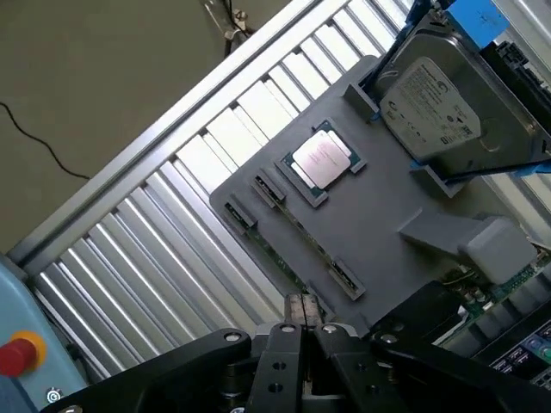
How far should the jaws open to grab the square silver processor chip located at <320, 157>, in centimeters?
4.2 cm
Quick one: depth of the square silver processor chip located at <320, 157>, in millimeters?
303 mm
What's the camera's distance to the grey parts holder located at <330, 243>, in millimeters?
320 mm
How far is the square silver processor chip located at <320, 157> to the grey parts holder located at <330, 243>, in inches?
3.2 in
